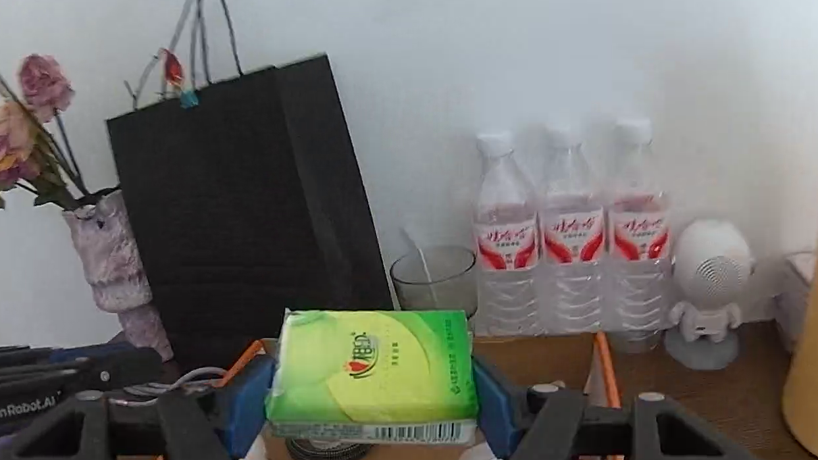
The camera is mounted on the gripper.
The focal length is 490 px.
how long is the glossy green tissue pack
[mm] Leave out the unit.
52
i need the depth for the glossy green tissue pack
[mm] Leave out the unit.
122
